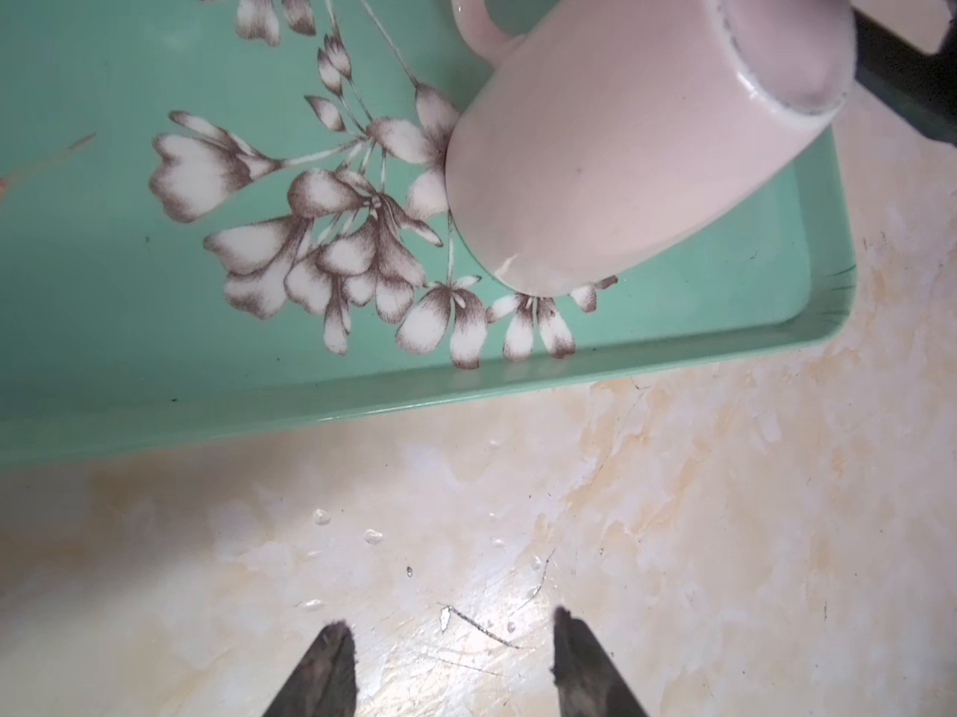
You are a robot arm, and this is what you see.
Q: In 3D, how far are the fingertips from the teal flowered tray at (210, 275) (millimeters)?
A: 125 millimeters
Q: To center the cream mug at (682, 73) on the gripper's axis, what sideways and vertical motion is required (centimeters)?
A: right 5.3 centimeters and up 9.4 centimeters
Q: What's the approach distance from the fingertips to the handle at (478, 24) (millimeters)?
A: 174 millimeters
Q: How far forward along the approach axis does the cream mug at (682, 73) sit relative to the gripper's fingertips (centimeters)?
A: 6.9 centimeters
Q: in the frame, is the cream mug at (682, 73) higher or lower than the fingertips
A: higher
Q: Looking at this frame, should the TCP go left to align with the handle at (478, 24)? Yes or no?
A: no
